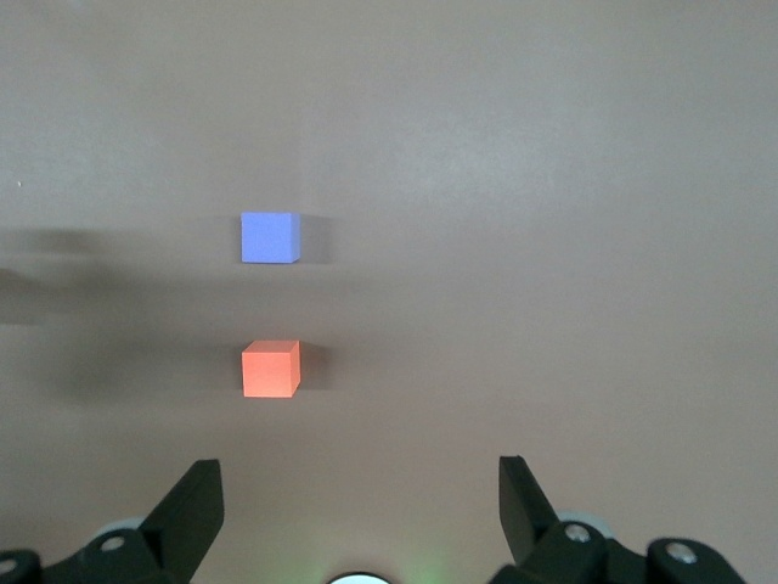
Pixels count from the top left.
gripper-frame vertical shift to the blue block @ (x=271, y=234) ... up: 8.4 cm
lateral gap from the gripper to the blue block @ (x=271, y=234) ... left: 13.0 cm
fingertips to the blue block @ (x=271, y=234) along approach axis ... 41.4 cm
